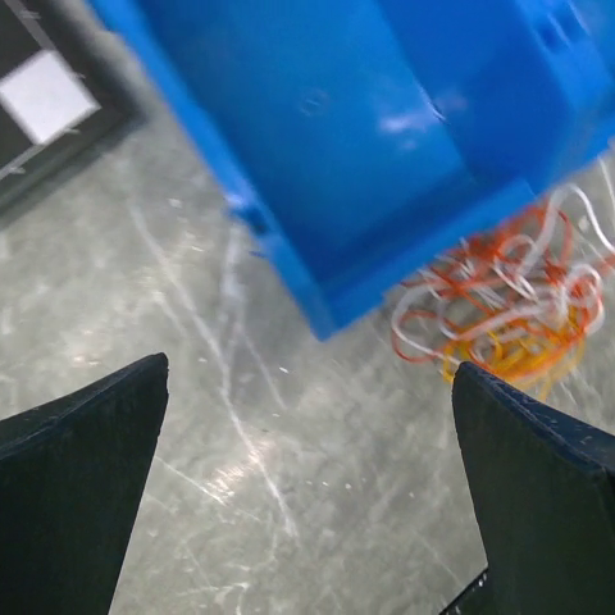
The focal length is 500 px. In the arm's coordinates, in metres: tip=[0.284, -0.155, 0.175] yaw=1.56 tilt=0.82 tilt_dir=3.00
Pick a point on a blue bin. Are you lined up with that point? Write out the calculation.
Blue bin: at (372, 131)
Going straight down, the gripper lands at: (285, 321)
Gap right in the picture ≈ 0.053 m
Gap up in the picture ≈ 0.116 m
Picture right, in the arm's axes = (cos(yaw), sin(yaw)) = (cos(1.56), sin(1.56)) = (0.011, 1.000)
Picture up, in the arm's axes = (-sin(yaw), cos(yaw)) = (-1.000, 0.011)
Move = gap right * picture right + gap up * picture up = 0.053 * (0.011, 1.000) + 0.116 * (-1.000, 0.011) = (-0.115, 0.054) m
Target = tip + move = (0.284, -0.155) + (-0.115, 0.054) = (0.169, -0.101) m
Length of the move = sqrt((-0.115)^2 + 0.054^2) = 0.127 m
Lined up (within 0.02 m)? 0.127 >= 0.02, so no
